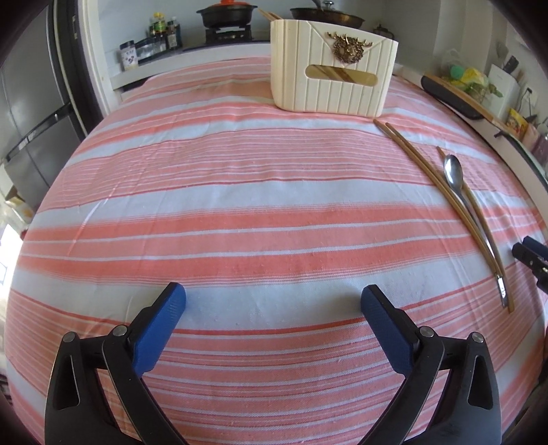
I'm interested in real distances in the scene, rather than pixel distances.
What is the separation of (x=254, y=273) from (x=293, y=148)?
4.98 inches

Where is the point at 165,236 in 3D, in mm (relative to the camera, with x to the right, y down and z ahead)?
(-72, 7, 131)

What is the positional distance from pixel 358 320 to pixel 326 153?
0.484 feet

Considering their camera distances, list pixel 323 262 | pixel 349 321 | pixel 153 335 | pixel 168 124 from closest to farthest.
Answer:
pixel 153 335
pixel 349 321
pixel 323 262
pixel 168 124

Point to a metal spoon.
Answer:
(459, 192)

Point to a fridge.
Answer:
(27, 113)

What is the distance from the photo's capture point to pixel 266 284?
0.375 ft

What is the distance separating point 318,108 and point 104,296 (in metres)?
0.296

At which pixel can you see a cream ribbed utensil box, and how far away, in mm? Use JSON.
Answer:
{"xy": [334, 65], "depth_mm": 188}

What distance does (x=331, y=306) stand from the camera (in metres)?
0.106

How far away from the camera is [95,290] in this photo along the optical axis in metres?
0.103

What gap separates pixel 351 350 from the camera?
9.2 cm

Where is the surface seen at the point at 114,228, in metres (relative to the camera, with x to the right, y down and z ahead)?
(-0.124, 0.002, 0.133)

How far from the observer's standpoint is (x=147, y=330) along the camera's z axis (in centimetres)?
6.6

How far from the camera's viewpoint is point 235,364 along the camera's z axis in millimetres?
87

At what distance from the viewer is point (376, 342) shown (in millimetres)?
93

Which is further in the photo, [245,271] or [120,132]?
[120,132]

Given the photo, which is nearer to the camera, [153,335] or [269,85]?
[153,335]

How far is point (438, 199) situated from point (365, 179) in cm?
8.4

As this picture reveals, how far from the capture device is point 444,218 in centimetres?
14.4
